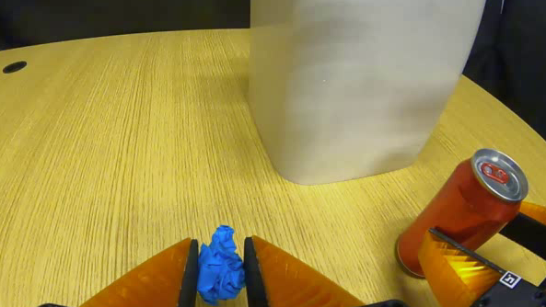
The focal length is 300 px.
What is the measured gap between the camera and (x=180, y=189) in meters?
0.26

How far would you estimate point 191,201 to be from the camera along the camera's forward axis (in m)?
0.25

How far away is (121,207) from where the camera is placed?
0.760ft

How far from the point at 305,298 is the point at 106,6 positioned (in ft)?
2.21

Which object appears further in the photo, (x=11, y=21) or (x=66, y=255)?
(x=11, y=21)

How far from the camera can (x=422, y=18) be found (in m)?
0.16

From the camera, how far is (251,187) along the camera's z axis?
27.3 cm

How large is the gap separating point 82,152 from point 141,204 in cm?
11.4

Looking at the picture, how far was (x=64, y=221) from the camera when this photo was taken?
0.21 metres

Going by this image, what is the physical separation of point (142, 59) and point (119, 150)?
0.27m

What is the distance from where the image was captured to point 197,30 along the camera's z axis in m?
0.59

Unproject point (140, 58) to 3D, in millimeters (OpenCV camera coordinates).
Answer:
(-237, -195, 467)

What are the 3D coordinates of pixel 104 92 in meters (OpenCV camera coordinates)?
(-0.247, -0.100, 0.374)

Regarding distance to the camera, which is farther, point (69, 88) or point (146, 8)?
point (146, 8)

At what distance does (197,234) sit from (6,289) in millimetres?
179

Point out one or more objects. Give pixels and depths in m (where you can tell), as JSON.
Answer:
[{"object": "wooden table", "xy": [52, 153], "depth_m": 0.264}, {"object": "cream bin", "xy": [355, 52], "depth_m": 0.175}, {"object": "blue crumpled paper", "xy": [220, 266], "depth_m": 0.124}, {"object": "can", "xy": [461, 213]}]

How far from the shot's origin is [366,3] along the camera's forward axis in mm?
148
